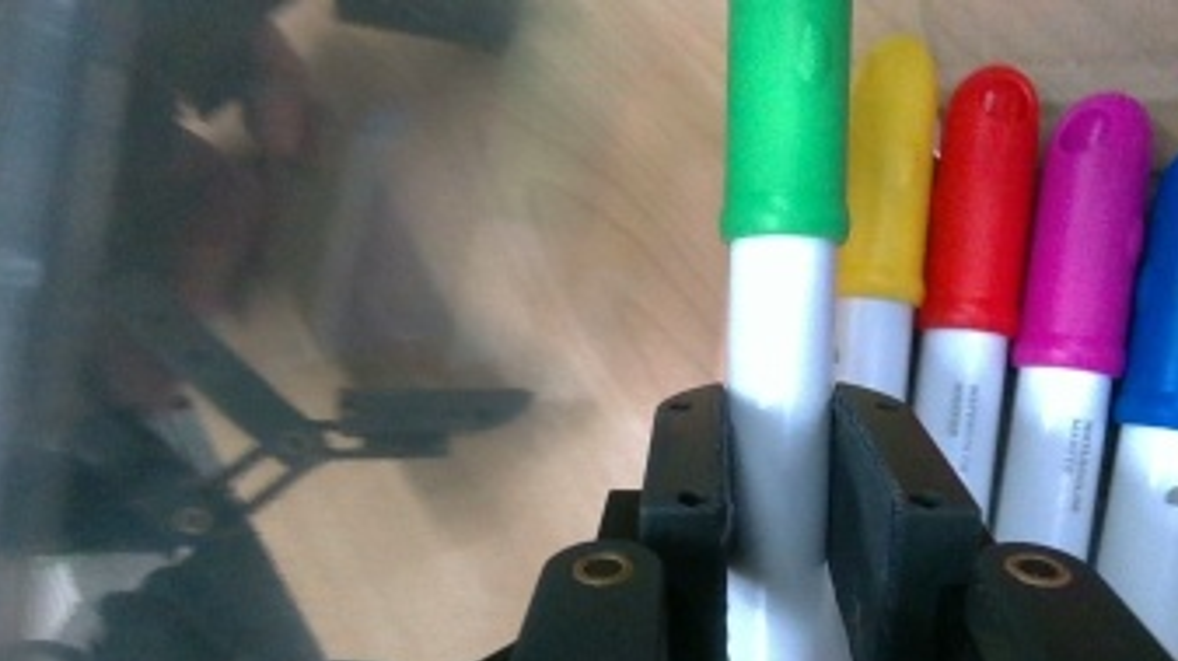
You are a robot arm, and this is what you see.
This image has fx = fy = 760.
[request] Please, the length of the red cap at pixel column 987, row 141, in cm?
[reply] I'd guess 4.5 cm.
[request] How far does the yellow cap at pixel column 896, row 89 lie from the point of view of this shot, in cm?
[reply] It's 12.9 cm away.
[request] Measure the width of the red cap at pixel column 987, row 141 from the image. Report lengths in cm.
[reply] I'd put it at 1.6 cm.
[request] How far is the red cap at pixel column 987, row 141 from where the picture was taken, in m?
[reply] About 0.128 m.
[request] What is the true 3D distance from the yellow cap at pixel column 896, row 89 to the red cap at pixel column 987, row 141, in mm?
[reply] Just about 18 mm.
